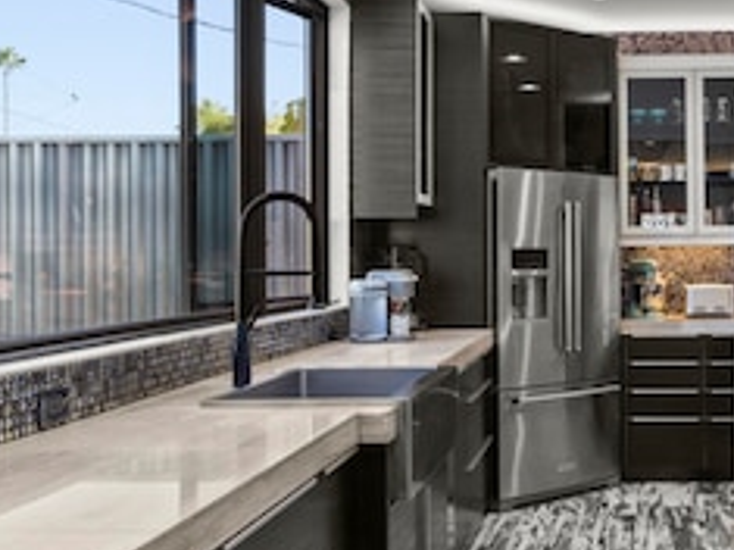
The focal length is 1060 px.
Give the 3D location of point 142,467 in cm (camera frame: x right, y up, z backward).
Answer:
(-37, -33, -194)

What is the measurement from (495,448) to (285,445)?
340cm

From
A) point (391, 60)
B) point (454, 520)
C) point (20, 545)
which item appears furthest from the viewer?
point (391, 60)

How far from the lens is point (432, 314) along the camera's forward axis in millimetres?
5490

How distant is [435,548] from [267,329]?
1.04 meters

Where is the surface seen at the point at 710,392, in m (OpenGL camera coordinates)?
(1.91, -0.66, -5.67)

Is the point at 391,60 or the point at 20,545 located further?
the point at 391,60

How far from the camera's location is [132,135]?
11.6 ft

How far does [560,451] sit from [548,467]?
115 millimetres

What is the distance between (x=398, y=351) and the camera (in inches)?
164

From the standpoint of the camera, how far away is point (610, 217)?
580cm

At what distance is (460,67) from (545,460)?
2099 mm

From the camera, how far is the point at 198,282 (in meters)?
3.74

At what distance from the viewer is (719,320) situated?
19.0ft

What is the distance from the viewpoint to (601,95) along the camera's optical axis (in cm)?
586

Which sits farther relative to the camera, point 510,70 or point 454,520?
point 510,70

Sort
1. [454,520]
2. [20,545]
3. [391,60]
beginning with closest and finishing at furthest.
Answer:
[20,545]
[454,520]
[391,60]

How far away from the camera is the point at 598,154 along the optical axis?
19.3 feet

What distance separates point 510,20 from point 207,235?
255 cm

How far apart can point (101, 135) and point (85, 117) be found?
4.4 inches

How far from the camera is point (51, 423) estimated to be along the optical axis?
2444 mm

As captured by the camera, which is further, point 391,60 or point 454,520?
point 391,60

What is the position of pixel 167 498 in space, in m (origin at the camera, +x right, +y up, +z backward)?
(-0.28, -0.33, -1.68)
